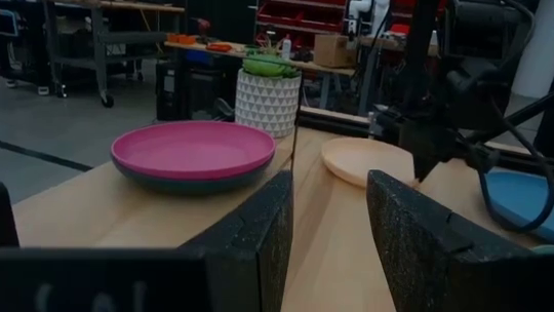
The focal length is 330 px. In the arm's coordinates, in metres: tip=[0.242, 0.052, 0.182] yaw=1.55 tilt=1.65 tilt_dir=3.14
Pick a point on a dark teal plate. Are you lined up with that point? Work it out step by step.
Dark teal plate: pixel (186, 186)
Spot straight below the gripper: below the image
Gap right in the image ≈ -0.125 m
Gap up in the image ≈ 0.227 m
Image right, in the arm's axes = (cos(yaw), sin(yaw)) = (cos(1.55), sin(1.55)) = (0.021, 1.000)
Image up, in the arm's axes = (-sin(yaw), cos(yaw)) = (-1.000, 0.021)
Move = gap right × image right + gap up × image up = -0.125 × (0.021, 1.000) + 0.227 × (-1.000, 0.021) = (-0.230, -0.120) m
Target = tip + move = (0.242, 0.052) + (-0.230, -0.120) = (0.012, -0.068) m
Length of the move = √((-0.230)² + (-0.120)²) = 0.259 m
Lined up (within 0.02 m)? 0.259 ≥ 0.02, so no
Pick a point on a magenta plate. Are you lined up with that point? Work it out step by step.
Magenta plate: pixel (194, 151)
Spot straight below the gripper: below the image
Gap right in the image ≈ -0.154 m
Gap up in the image ≈ 0.342 m
Image right, in the arm's axes = (cos(yaw), sin(yaw)) = (cos(1.55), sin(1.55)) = (0.021, 1.000)
Image up, in the arm's axes = (-sin(yaw), cos(yaw)) = (-1.000, 0.021)
Move = gap right × image right + gap up × image up = -0.154 × (0.021, 1.000) + 0.342 × (-1.000, 0.021) = (-0.345, -0.147) m
Target = tip + move = (0.242, 0.052) + (-0.345, -0.147) = (-0.103, -0.095) m
Length of the move = √((-0.345)² + (-0.147)²) = 0.375 m
Lined up (within 0.02 m)? 0.375 ≥ 0.02, so no
